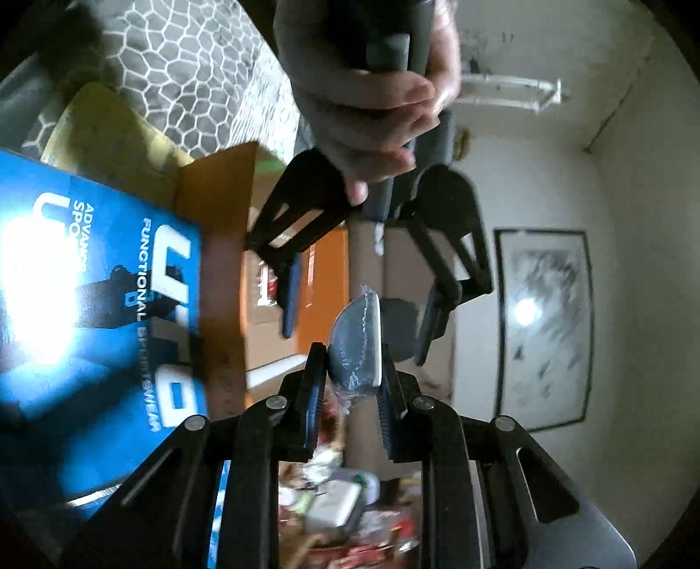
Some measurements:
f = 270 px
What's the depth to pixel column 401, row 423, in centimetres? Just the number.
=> 7.5
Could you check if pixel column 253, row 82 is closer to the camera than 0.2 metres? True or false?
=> False.
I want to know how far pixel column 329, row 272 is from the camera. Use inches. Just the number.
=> 19.5
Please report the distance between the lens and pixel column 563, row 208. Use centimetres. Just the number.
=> 178.5
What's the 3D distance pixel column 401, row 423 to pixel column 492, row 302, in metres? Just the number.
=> 2.103
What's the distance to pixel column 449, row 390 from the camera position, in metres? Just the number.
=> 1.708
